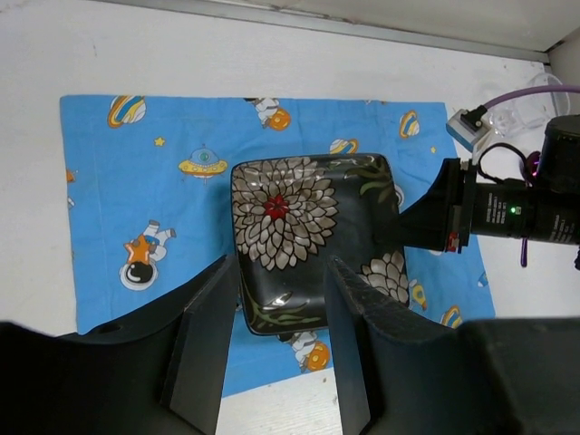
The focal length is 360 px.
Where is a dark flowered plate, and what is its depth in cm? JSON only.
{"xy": [303, 210], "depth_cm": 41.6}
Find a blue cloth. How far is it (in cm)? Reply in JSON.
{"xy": [151, 160], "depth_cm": 41.2}
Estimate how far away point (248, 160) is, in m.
0.452
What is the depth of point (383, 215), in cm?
42.4
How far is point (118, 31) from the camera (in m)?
0.428
